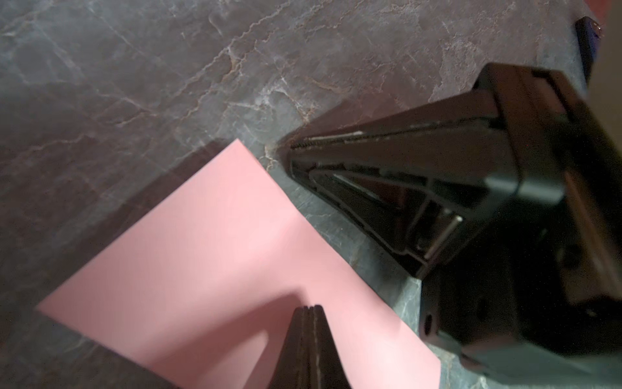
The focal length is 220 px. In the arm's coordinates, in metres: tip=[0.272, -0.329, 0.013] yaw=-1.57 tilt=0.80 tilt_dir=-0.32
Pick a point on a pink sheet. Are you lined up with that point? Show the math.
Pink sheet: at (189, 295)
Where the gripper would land if lowered straight down: (305, 313)
Gap right in the picture ~ -0.049 m
Gap up in the picture ~ 0.010 m
Picture right, in the arm's axes = (cos(yaw), sin(yaw)) = (cos(-1.57), sin(-1.57)) = (0.001, -1.000)
Picture up, in the arm's axes = (-sin(yaw), cos(yaw)) = (1.000, 0.001)
Move = gap right * picture right + gap up * picture up = -0.049 * (0.001, -1.000) + 0.010 * (1.000, 0.001) = (0.010, 0.049) m
New position = tip + move = (0.272, -0.329) + (0.010, 0.049) = (0.282, -0.280) m
Distance to move = sqrt(0.010**2 + 0.049**2) = 0.050 m
Lined up (within 0.02 m)? 0.050 >= 0.02, so no
